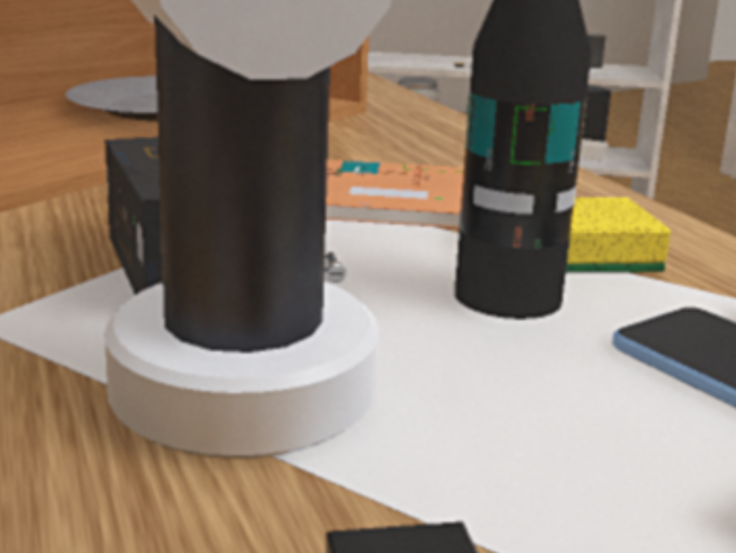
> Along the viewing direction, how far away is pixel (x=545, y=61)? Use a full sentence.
The z-distance from the camera to pixel (x=545, y=61) is 17.6 inches.
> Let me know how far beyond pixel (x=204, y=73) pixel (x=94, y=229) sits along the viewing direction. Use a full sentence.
Compared with pixel (x=204, y=73), pixel (x=94, y=229) is farther from the lens by 10.7 inches.
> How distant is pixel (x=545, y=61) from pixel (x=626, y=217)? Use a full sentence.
Between pixel (x=626, y=217) and pixel (x=545, y=61), the distance is 6.5 inches.
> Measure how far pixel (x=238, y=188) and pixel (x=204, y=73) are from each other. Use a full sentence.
Going straight from pixel (x=238, y=188) to pixel (x=204, y=73) covers 1.7 inches.
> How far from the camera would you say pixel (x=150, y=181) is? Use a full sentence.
From the lens, pixel (x=150, y=181) is about 18.9 inches away.
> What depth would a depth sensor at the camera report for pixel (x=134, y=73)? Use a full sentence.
Along the camera's viewing axis, pixel (x=134, y=73) is 40.0 inches out.
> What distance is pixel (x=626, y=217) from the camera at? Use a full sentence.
Seen from the camera, pixel (x=626, y=217) lies at a depth of 22.8 inches.
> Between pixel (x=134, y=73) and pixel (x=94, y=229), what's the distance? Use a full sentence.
A straight line from pixel (x=134, y=73) to pixel (x=94, y=229) would be 18.3 inches long.
